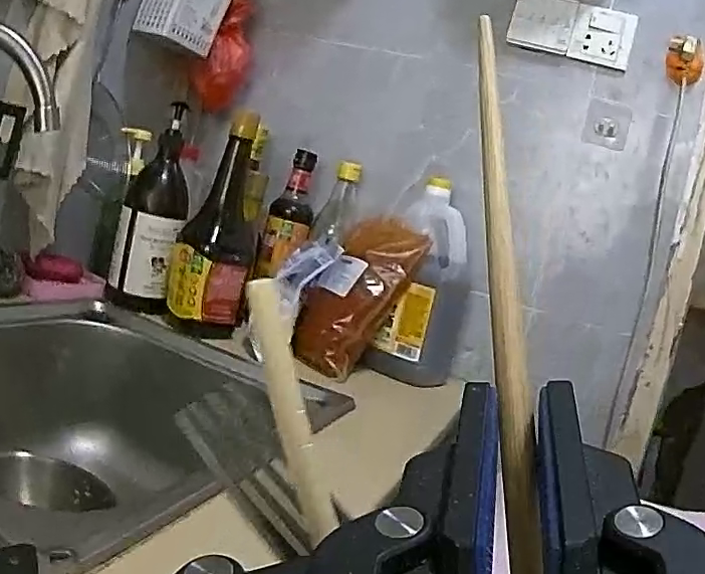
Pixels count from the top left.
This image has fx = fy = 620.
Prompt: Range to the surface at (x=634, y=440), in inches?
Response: 29.8

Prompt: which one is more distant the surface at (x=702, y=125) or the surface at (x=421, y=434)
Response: surface at (x=702, y=125)

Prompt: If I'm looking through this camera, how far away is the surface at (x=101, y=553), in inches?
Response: 10.8

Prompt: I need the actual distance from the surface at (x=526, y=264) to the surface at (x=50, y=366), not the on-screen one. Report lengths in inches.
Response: 23.8

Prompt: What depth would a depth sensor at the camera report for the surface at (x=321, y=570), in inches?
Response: 3.0

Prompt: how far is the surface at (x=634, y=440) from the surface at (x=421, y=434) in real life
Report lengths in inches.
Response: 14.2

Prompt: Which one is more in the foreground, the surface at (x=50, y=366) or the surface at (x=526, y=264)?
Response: surface at (x=50, y=366)

